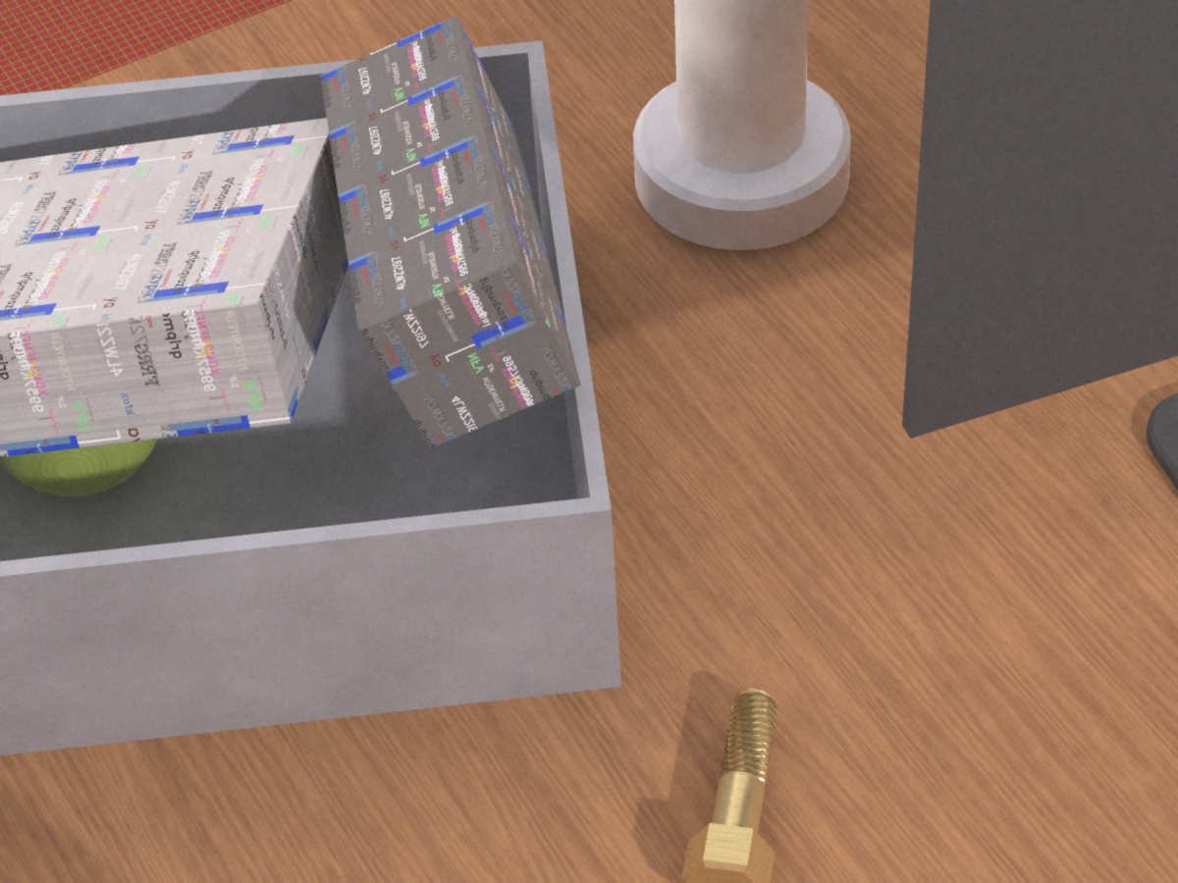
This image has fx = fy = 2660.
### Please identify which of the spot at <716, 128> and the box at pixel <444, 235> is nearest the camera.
box at pixel <444, 235>

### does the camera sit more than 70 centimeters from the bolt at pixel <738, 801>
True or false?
true

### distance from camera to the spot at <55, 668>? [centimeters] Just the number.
112.0

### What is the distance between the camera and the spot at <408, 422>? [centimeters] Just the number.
127.8

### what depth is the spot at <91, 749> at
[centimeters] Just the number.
116.0

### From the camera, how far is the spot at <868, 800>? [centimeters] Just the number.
112.5

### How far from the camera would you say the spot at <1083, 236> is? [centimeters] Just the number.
101.5

